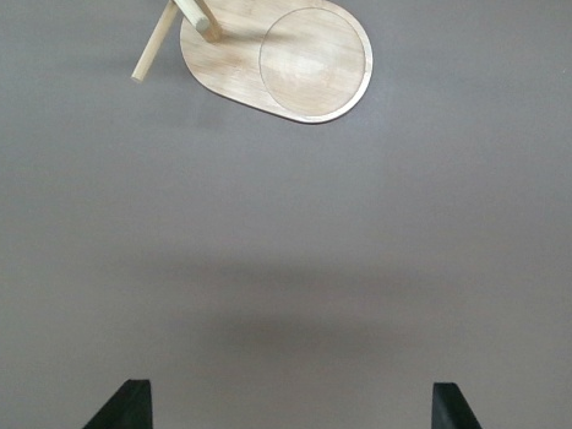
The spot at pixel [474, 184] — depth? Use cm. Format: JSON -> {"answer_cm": 54.4}
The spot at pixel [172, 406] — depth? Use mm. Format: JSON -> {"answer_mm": 594}
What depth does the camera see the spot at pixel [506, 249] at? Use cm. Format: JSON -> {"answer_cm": 55.0}
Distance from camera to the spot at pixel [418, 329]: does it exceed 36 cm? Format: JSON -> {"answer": true}
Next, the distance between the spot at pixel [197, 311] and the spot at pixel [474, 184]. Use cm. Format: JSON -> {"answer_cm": 36.3}
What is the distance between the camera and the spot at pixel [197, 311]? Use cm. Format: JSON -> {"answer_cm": 57.9}
